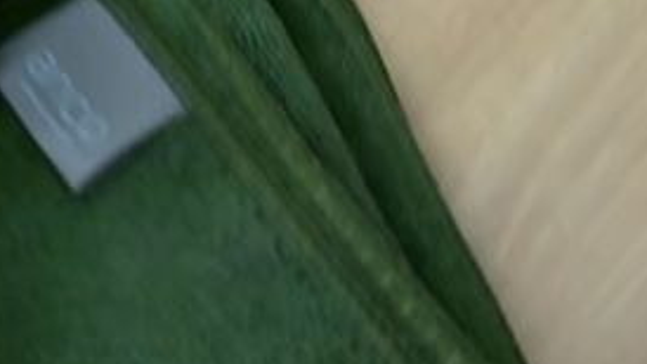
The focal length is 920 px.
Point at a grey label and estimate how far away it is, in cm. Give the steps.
Position in the image: (86, 88)
Endpoints: (27, 129), (138, 45)
Span in the image = √((138 - 27)² + (129 - 45)²) = 139 px
Physical span ≈ 2.5 cm
Depth = focal length × physical span / span in the image = 920 × 2.5 / 139 = 16.5 cm
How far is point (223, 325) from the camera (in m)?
0.15
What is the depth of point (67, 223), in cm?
16.0
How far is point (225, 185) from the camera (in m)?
0.15
